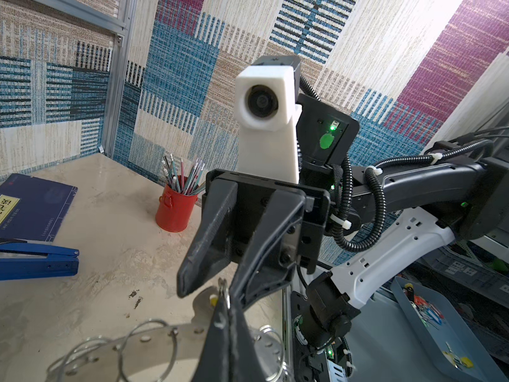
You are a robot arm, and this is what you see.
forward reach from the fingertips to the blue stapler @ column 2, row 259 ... 8 inches.
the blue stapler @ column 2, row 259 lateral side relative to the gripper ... Left.
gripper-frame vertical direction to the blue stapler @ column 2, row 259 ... Down.
